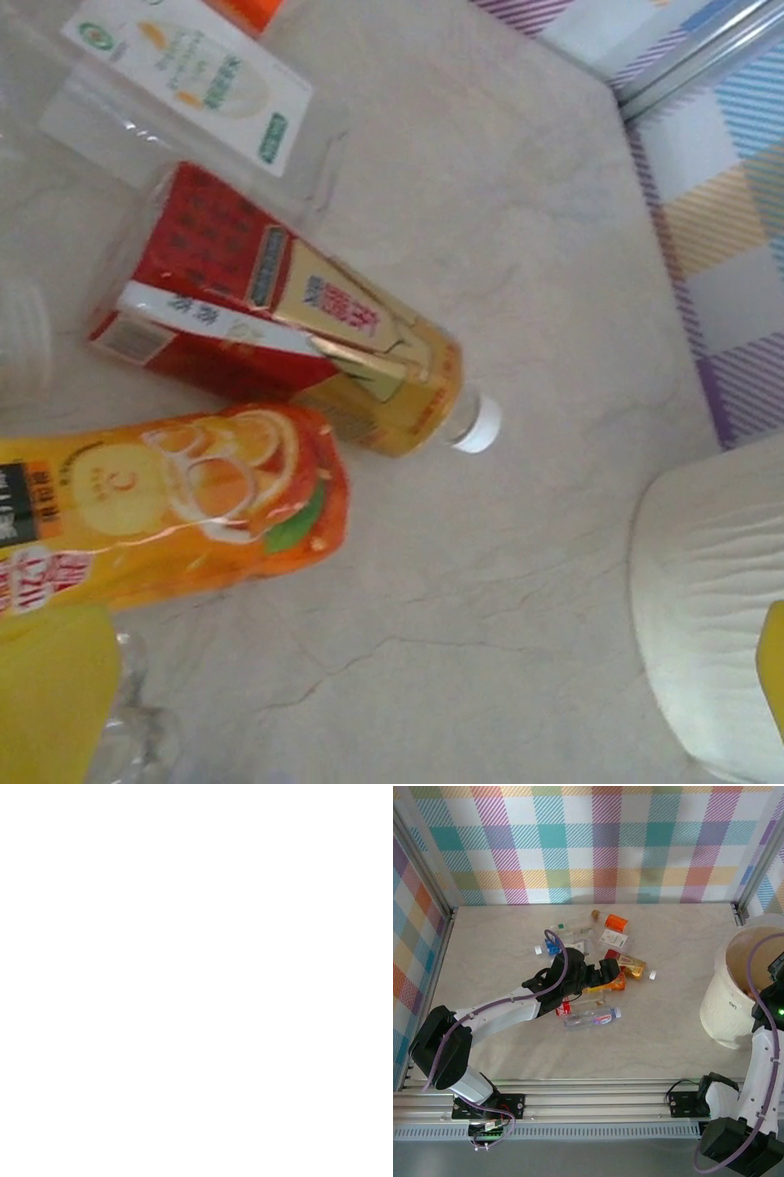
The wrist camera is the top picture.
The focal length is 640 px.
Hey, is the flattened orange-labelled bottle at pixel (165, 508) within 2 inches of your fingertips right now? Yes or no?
No.

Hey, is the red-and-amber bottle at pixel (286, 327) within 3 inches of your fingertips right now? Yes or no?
No.

